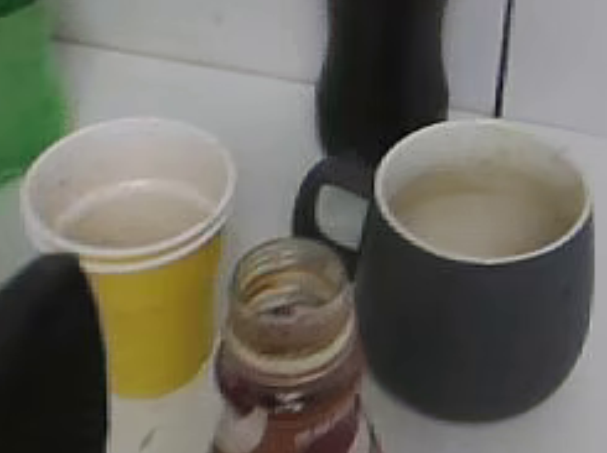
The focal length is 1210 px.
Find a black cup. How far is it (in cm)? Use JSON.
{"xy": [471, 261], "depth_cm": 39.7}
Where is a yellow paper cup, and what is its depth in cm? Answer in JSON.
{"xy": [130, 196], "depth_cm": 45.3}
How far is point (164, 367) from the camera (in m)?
0.44
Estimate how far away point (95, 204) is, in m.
0.45
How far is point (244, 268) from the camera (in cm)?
28.9
